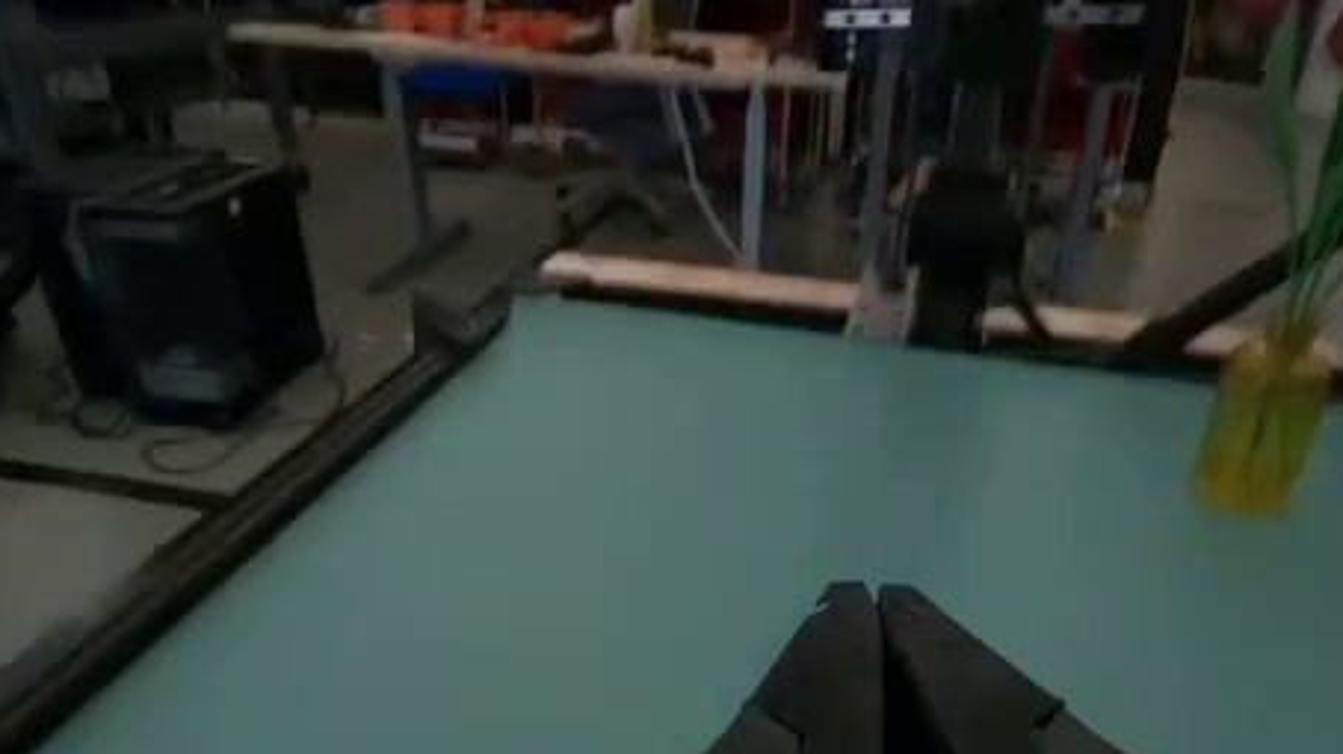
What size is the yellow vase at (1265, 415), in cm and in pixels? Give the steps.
Physical size: about 12.5 cm
Endpoints: (1237, 513), (1293, 323)
Size in pixels = sqrt((1293 - 1237)^2 + (513 - 323)^2) = 198 px
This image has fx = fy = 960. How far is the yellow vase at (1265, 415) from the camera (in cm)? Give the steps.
Distance from the camera = focal length * physical size / size in pixels = 960 * 12.5 / 198 = 60.6 cm
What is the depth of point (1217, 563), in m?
0.567
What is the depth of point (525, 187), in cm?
421.6
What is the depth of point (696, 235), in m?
3.778
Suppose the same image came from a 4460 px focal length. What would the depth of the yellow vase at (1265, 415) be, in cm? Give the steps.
Distance from the camera = focal length * physical size / size in pixels = 4460 * 12.5 / 198 = 281.6 cm
